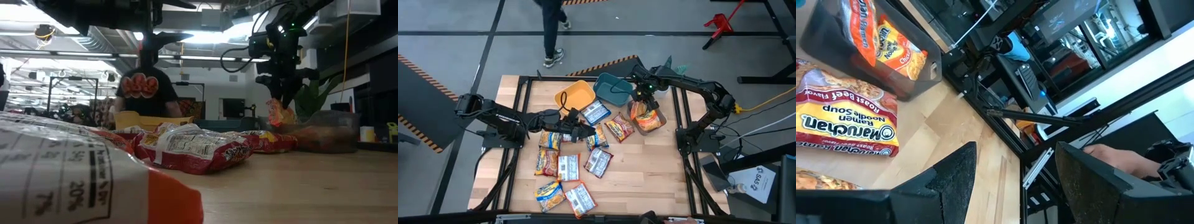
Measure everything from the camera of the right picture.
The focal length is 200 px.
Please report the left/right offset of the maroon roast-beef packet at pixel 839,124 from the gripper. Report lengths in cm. 19.3 cm left
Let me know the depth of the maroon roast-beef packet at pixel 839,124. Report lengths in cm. 23.1 cm
